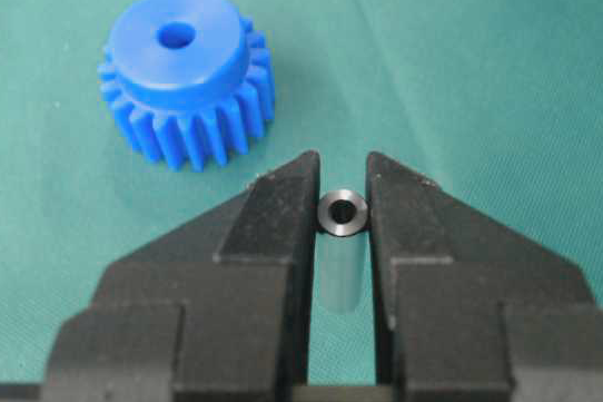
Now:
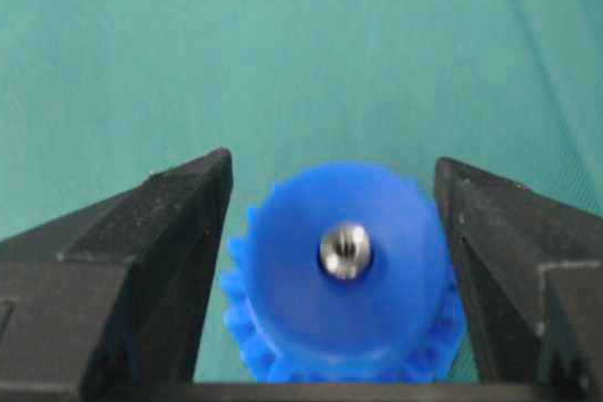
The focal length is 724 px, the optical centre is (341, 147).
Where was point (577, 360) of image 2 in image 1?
on the gripper
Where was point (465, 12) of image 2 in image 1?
out of view
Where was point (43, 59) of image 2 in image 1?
out of view
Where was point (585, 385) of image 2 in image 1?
on the gripper
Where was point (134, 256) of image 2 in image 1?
on the gripper
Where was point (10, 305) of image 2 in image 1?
on the gripper
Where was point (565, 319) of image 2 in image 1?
on the gripper
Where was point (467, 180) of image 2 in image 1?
on the gripper
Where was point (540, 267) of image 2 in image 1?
on the gripper
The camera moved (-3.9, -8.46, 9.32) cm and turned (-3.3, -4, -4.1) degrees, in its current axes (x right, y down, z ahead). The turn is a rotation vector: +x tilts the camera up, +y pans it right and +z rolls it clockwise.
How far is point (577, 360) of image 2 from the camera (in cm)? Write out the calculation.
Same point in image 1: it moves with the camera, so can't triangulate
Depth ~ 8.8 cm
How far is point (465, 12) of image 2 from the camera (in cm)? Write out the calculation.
Same point in image 1: out of view, so can't triangulate
Depth ~ 26.0 cm
